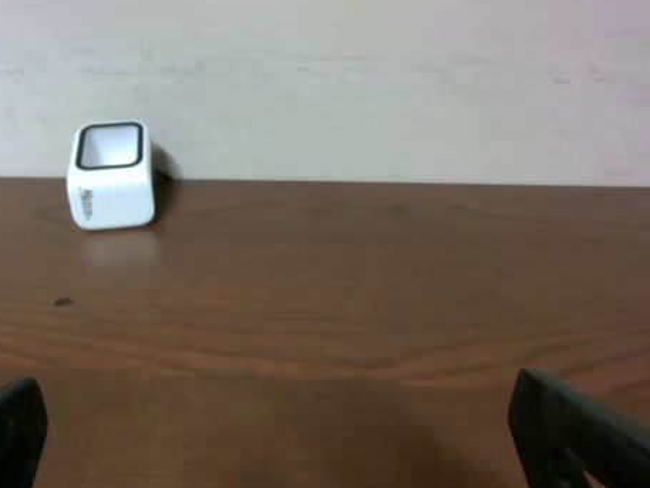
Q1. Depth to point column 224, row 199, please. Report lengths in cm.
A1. Close to 55.9 cm.

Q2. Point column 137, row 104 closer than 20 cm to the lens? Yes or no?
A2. no

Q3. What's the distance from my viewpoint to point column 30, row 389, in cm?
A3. Roughly 8.3 cm from the viewpoint.

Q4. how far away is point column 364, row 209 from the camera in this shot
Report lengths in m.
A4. Around 0.548 m.

